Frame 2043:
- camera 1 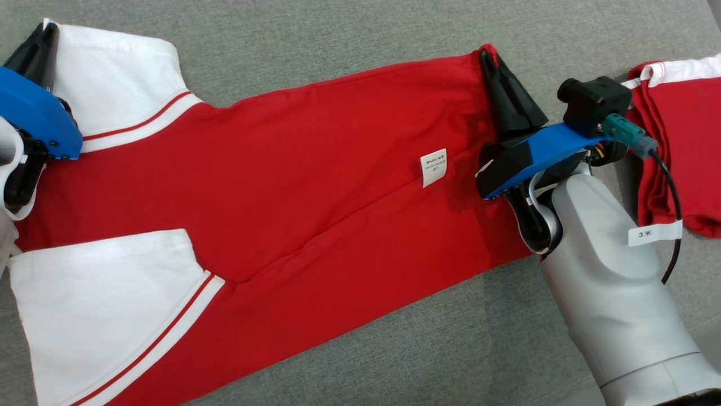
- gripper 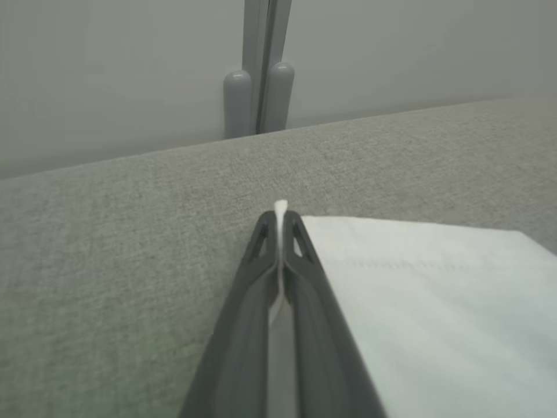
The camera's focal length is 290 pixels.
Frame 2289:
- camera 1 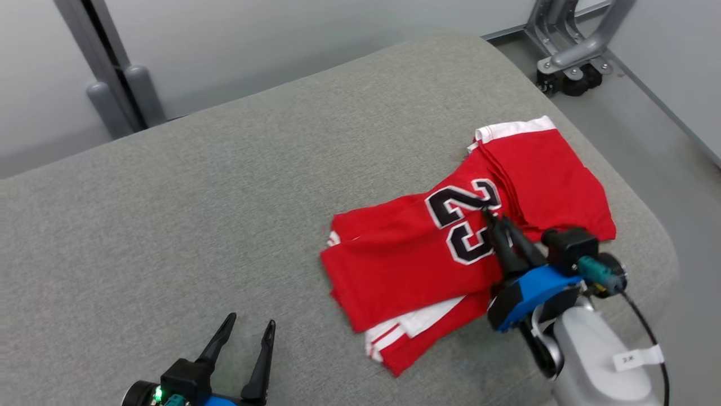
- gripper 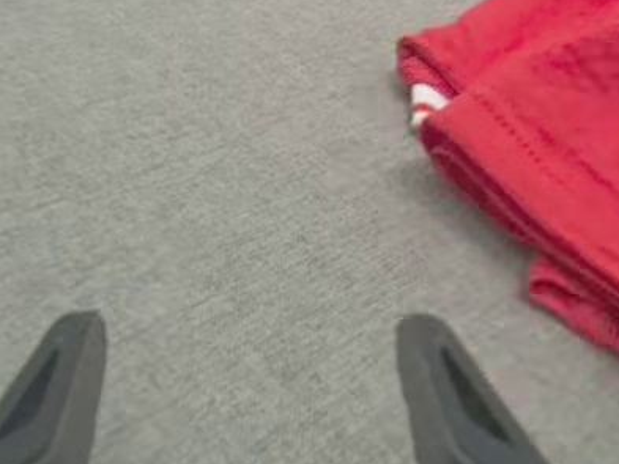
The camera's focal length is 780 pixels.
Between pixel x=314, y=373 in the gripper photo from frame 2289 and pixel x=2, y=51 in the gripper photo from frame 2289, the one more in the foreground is pixel x=314, y=373 in the gripper photo from frame 2289.
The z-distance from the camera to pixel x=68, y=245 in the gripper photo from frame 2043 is 10.6 cm.
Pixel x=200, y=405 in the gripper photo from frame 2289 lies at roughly 13.6 cm from the camera.
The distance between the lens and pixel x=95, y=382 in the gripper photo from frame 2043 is 8.2 cm.
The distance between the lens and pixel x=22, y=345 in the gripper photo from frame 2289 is 13.8 cm.
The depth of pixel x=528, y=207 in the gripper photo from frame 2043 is 13.3 cm.
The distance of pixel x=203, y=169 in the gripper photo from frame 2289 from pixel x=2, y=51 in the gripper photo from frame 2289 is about 7.4 cm.
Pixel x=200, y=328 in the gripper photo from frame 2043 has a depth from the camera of 9.2 cm.
